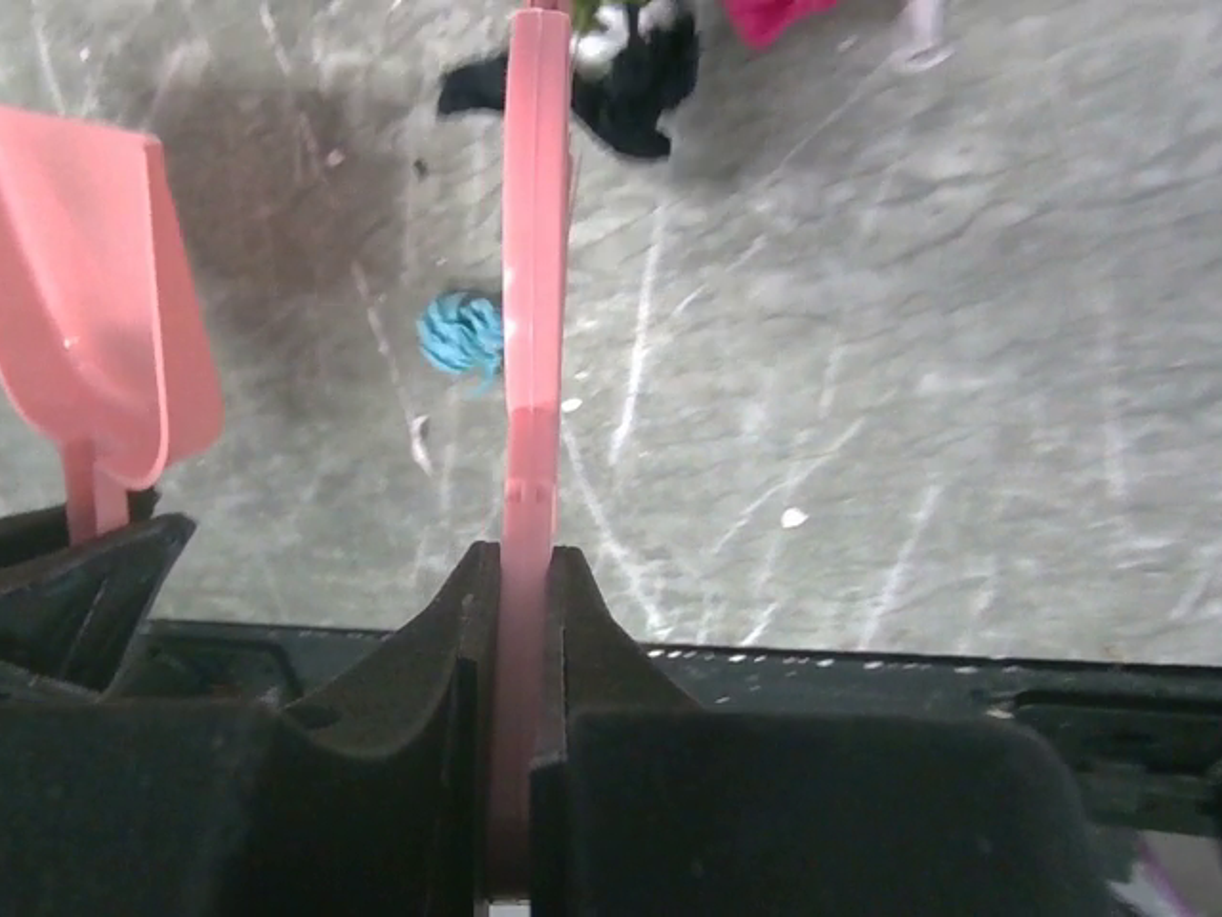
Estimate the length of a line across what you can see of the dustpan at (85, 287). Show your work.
True size ≈ 13.8 cm
Endpoints: (44, 116), (134, 489)
Apparent size = √((134 - 44)² + (489 - 116)²) = 384 px
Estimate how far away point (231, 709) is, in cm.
3.4
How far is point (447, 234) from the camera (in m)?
0.343
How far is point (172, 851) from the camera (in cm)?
3.1
